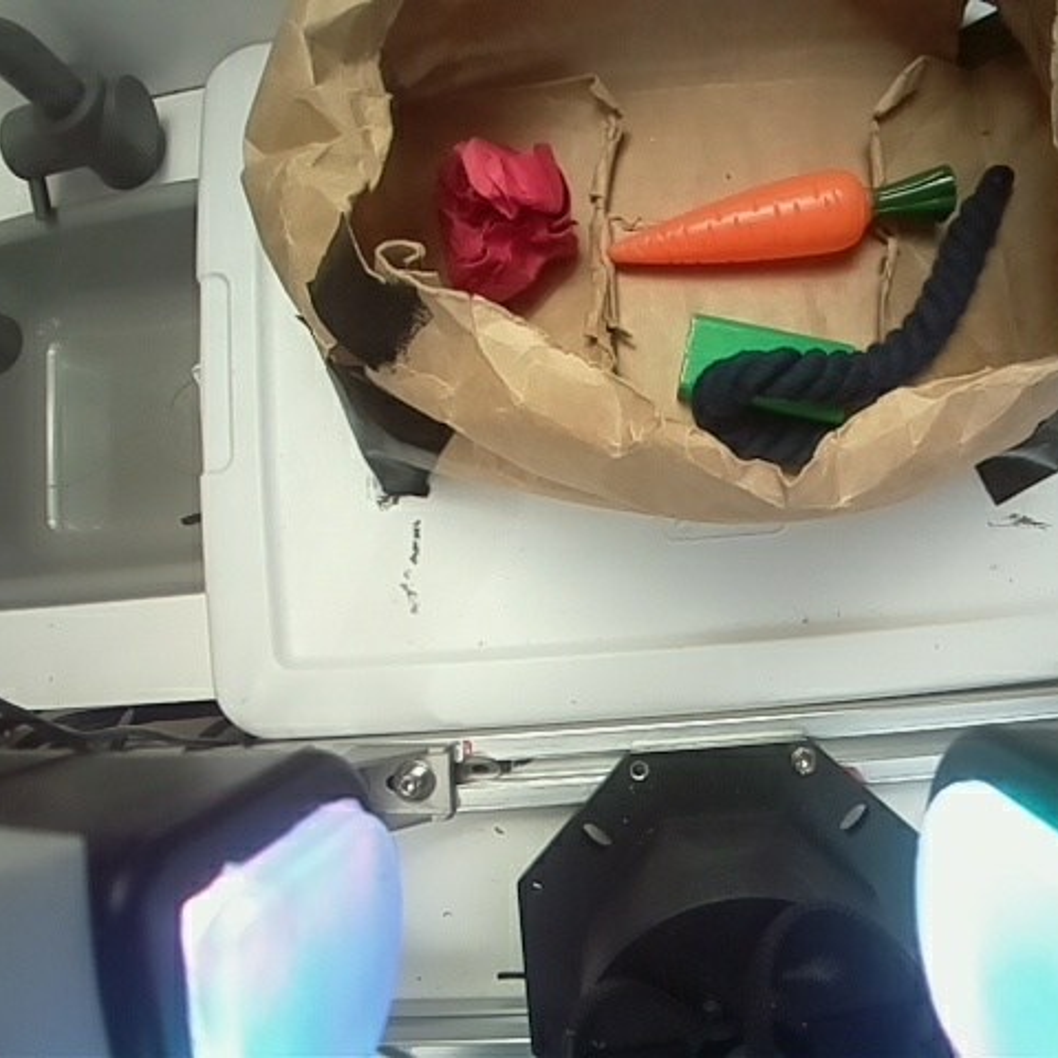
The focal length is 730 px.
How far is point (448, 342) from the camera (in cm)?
16.3
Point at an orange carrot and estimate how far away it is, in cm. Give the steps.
Location: (807, 214)
Edges: (612, 247), (870, 204)
Apparent size = sqrt((870 - 612)^2 + (247 - 204)^2) = 262 px
True size: about 9.7 cm
Depth = focal length * true size / apparent size = 730 * 9.7 / 262 = 27.0 cm
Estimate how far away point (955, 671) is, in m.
0.277
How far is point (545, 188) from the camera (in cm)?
24.5
